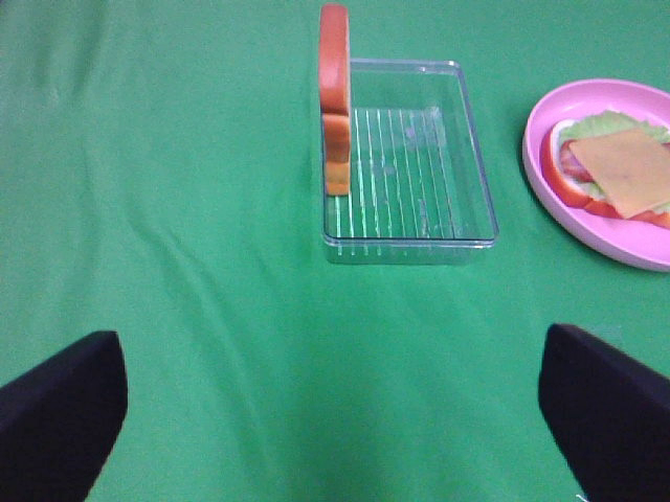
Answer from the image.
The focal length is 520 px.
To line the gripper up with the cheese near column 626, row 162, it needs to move 26.1 cm right.
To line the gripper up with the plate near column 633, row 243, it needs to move 26.0 cm right.
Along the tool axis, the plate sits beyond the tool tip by 30.5 cm.
